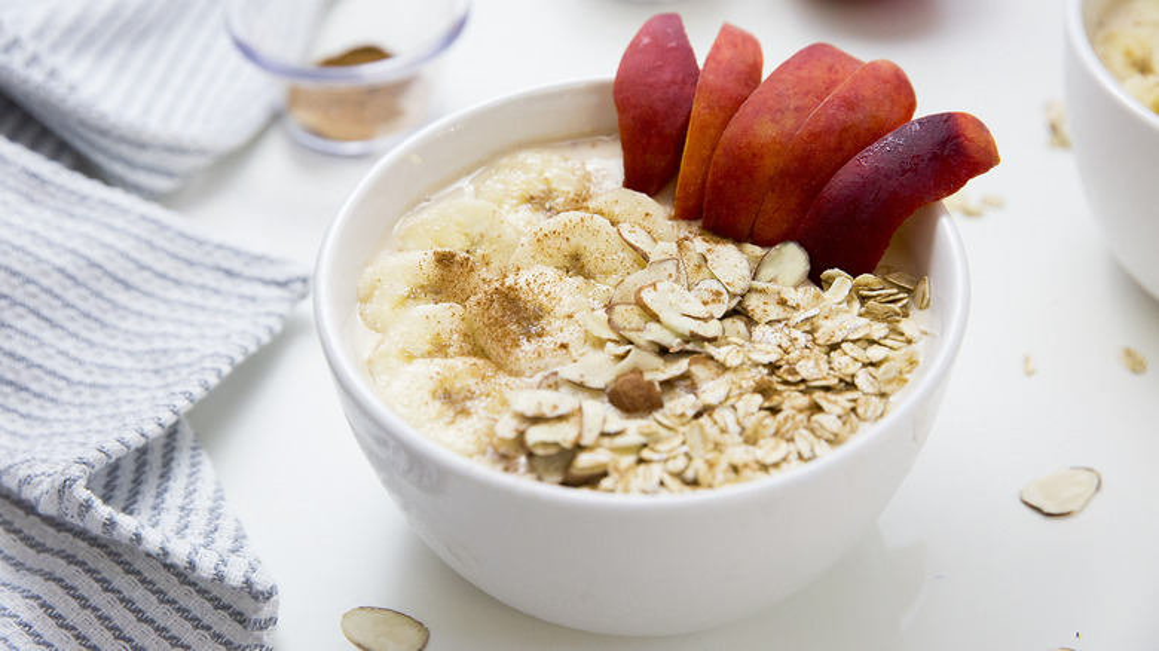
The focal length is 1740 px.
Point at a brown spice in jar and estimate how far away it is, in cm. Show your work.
Location: (352, 101)
Endpoints: (287, 109), (412, 97)
Span in the image = sqrt((412 - 287)^2 + (109 - 97)^2) = 126 px
Actual span: about 3.8 cm
Distance = focal length * actual span / span in the image = 1740 * 3.8 / 126 = 52.5 cm
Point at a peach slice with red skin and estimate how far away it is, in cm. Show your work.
Location: (892, 189)
Endpoints: (809, 253), (979, 121)
Span in the image = sqrt((979 - 809)^2 + (253 - 121)^2) = 215 px
Actual span: about 4.8 cm
Distance = focal length * actual span / span in the image = 1740 * 4.8 / 215 = 38.8 cm
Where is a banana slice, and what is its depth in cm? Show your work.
Location: (450, 399)
Endpoints: (379, 387), (505, 409)
Span in the image = sqrt((505 - 379)^2 + (409 - 387)^2) = 128 px
Actual span: about 2.7 cm
Distance = focal length * actual span / span in the image = 1740 * 2.7 / 128 = 36.7 cm
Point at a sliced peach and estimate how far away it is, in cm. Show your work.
Location: (715, 110)
Endpoints: (678, 217), (743, 30)
Span in the image = sqrt((743 - 678)^2 + (217 - 30)^2) = 198 px
Actual span: about 4.7 cm
Distance = focal length * actual span / span in the image = 1740 * 4.7 / 198 = 41.3 cm
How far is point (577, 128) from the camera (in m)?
0.440
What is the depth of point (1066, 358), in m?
0.447
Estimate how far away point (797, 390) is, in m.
0.363
